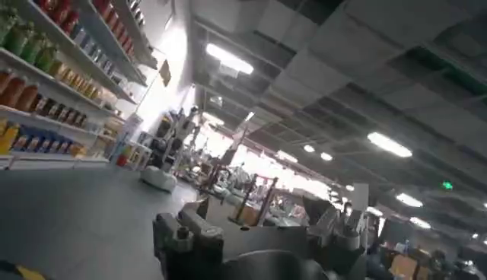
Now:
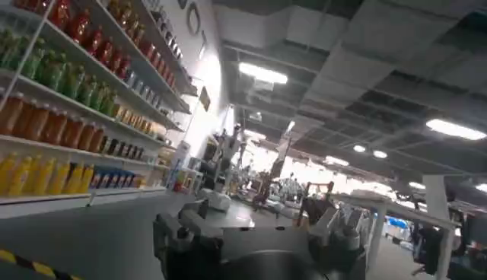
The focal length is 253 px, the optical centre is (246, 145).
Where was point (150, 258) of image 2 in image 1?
[73, 233]
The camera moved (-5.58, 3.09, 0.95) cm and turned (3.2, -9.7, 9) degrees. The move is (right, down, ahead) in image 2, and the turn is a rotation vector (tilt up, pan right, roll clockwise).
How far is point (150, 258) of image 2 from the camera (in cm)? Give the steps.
Match in image 1: (73, 233)
Lens distortion: small
Corrected for the turn = (73, 233) rotated by (-3.2, 9.7, -9) degrees = (142, 262)
Parallax in x = 142 - 150 = -8 px, too small to triangulate
Depth by eye ≈ 146.3 cm
